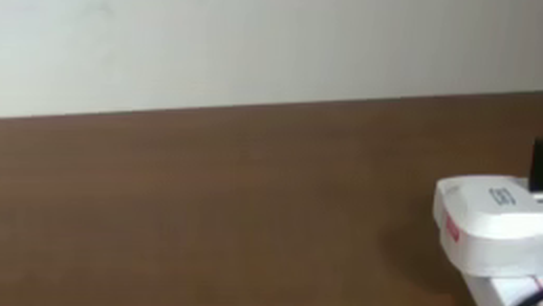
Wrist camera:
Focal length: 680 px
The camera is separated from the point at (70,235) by 43.8 centimeters.
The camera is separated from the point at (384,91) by 64.5 centimeters.
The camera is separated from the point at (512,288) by 35.8 centimeters.
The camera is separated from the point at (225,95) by 63.0 centimeters.
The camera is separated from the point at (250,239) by 44.0 centimeters.
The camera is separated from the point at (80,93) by 61.3 centimeters.
